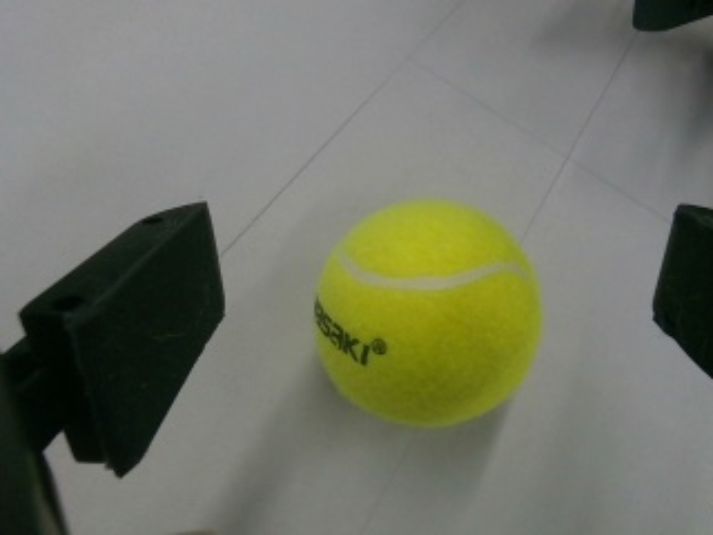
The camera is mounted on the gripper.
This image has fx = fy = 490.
(1) would the ball be more than 2 inches across
Reply YES or NO.
Solution: YES.
